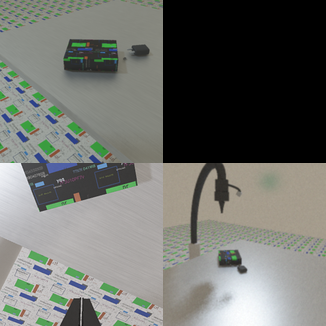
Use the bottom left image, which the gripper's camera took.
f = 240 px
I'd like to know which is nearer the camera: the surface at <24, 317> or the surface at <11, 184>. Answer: The surface at <11, 184>, by the look of it.
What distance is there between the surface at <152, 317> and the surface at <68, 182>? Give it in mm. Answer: Around 1583 millimetres.
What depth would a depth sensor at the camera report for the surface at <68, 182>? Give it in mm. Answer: About 362 millimetres from the camera.
